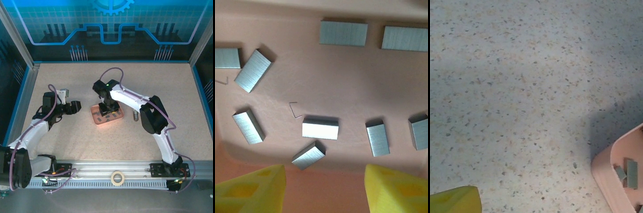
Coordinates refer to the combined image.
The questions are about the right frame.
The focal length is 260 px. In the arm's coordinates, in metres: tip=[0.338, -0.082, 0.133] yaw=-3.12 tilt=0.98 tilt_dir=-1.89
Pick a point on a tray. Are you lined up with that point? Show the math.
Tray: pixel (606, 177)
Going straight down, the gripper lands at: (503, 211)
Gap right in the picture ≈ 0.075 m
Gap up in the picture ≈ 0.027 m
Picture right, in the arm's axes = (cos(yaw), sin(yaw)) = (cos(-3.12), sin(-3.12)) = (-1.000, -0.022)
Picture up, in the arm's axes = (-sin(yaw), cos(yaw)) = (0.022, -1.000)
Move = gap right · picture right + gap up · picture up = 0.075 · (-1.000, -0.022) + 0.027 · (0.022, -1.000) = (-0.074, -0.029) m
Target = tip + move = (0.338, -0.082) + (-0.074, -0.029) = (0.264, -0.111) m
Distance to move = √((-0.074)² + (-0.029)²) = 0.079 m
Lined up (within 0.02 m)? 0.079 ≥ 0.02, so no
